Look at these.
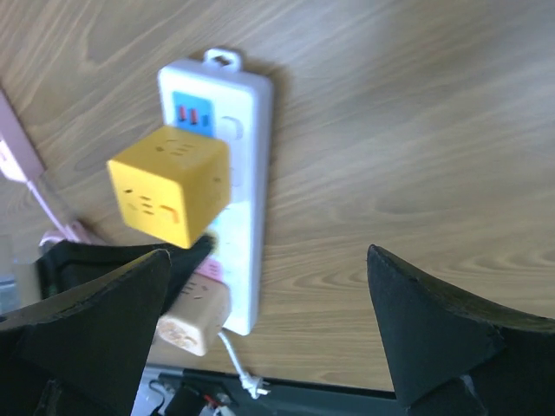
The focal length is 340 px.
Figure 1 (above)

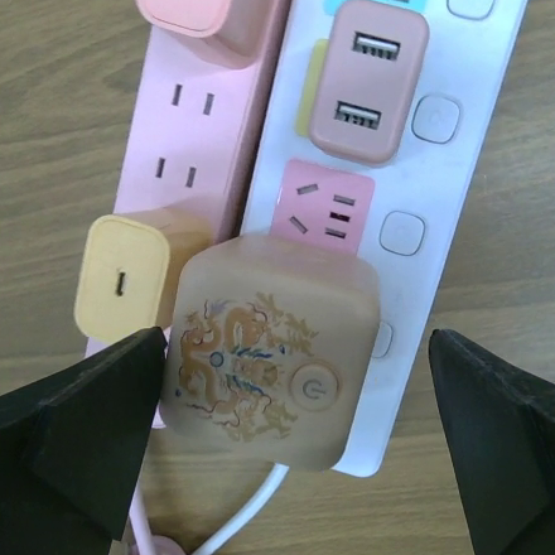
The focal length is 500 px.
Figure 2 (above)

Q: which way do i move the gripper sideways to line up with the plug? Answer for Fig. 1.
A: Left
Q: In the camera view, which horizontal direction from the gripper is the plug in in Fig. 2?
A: Right
